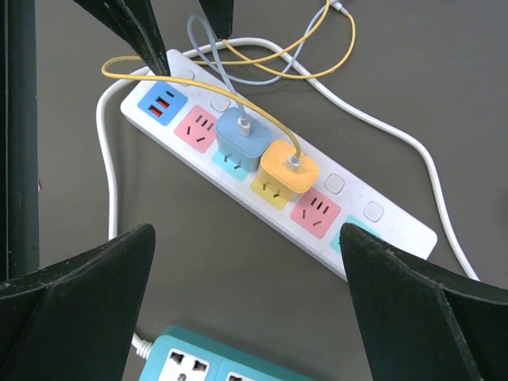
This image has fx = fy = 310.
Check the distance from my fingertips to the yellow plug.
a. 1 inch
b. 6 inches
c. 2 inches
d. 3 inches
Answer: d.
